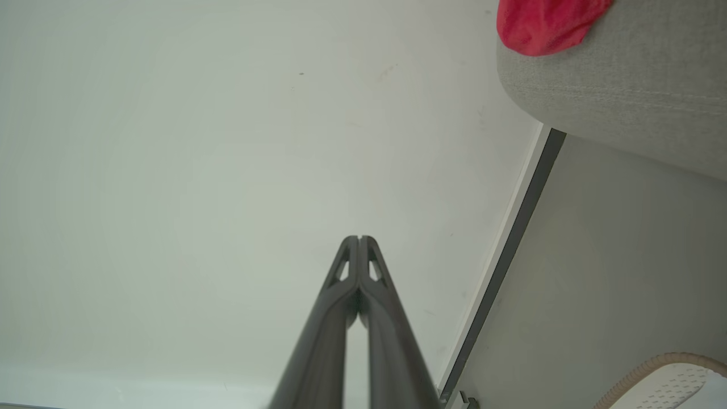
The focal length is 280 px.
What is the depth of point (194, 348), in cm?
88.8
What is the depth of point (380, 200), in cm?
67.1
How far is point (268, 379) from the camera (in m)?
0.975
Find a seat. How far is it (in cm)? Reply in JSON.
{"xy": [625, 91], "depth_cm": 17.9}
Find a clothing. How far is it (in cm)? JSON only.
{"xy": [545, 25], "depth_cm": 18.9}
